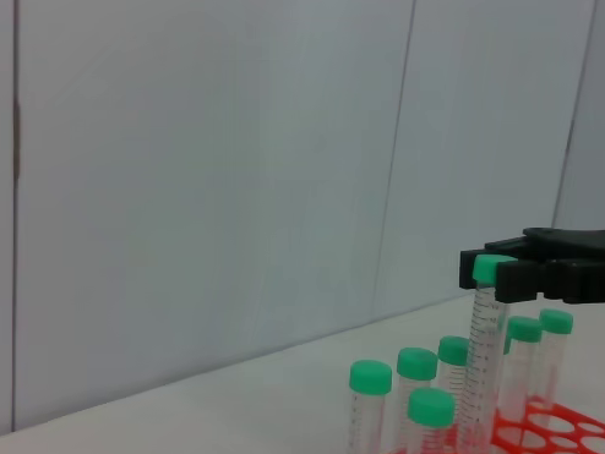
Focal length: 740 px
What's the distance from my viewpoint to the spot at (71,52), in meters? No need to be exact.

It's about 0.47 m away.

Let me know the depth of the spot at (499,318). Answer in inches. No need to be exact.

Its depth is about 15 in.

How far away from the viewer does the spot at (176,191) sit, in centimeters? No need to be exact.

56 cm, roughly.

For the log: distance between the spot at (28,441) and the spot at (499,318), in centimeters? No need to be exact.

Approximately 31 cm.

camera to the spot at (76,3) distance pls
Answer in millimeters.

Roughly 465 mm.

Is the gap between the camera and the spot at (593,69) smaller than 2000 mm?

Yes.

